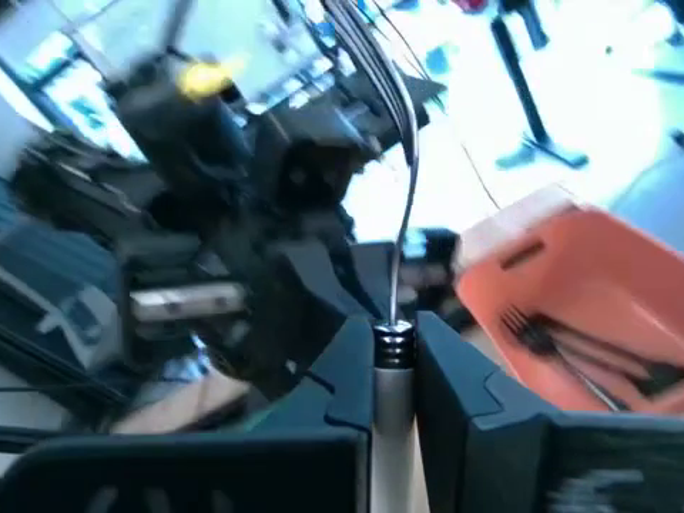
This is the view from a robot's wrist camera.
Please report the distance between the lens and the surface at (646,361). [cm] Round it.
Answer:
35 centimeters
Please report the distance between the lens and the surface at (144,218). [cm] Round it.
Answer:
30 centimeters
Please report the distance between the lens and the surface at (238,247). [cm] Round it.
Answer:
23 centimeters
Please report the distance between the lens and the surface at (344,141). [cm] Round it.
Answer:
23 centimeters
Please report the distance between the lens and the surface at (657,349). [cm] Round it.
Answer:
35 centimeters
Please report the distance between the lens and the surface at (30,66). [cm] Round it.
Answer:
284 centimeters
